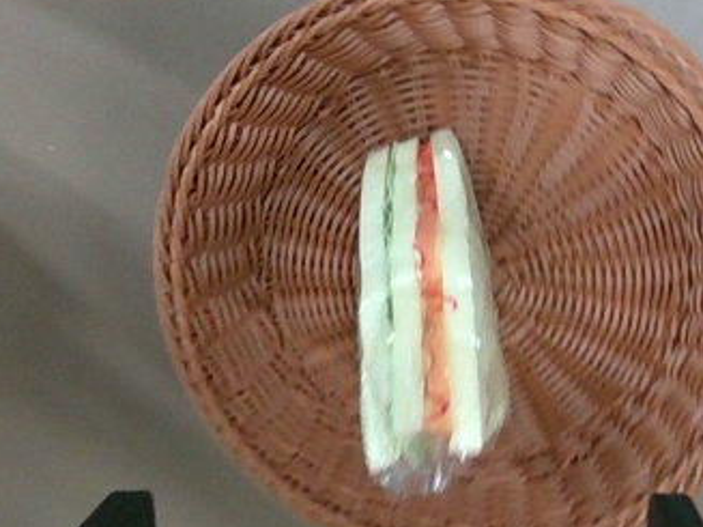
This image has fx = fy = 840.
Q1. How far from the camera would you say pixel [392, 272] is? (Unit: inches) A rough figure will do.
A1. 14 inches

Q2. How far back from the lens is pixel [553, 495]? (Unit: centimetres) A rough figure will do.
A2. 42 centimetres

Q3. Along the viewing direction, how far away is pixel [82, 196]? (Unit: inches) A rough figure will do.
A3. 19 inches

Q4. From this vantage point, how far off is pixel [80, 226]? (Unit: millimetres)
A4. 477 millimetres

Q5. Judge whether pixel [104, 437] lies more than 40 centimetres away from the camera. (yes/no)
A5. Yes

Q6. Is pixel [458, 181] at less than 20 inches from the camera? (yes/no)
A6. Yes

